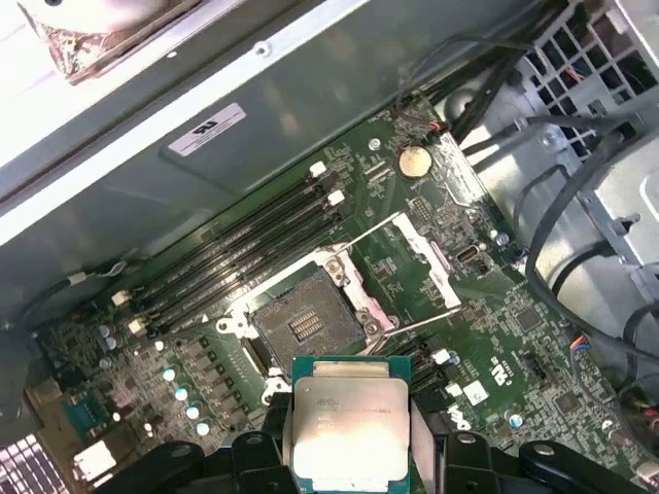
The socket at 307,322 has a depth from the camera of 26.4cm.
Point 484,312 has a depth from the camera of 26.1cm.
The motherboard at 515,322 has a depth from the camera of 26.0cm.
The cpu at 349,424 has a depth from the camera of 15.2cm.
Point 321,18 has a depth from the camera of 11.5cm.
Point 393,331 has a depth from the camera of 26.2cm.
